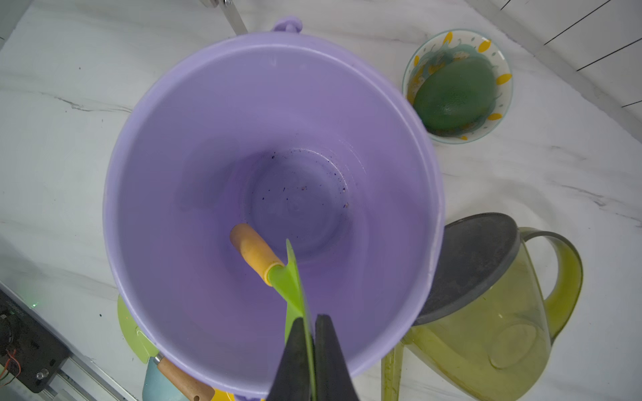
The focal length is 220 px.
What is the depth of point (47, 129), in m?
0.319
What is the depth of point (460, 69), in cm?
23.8
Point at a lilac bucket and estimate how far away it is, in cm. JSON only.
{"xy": [326, 174], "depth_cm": 25.5}
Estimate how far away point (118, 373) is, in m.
0.322
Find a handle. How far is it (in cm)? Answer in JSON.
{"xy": [560, 302], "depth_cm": 26.2}
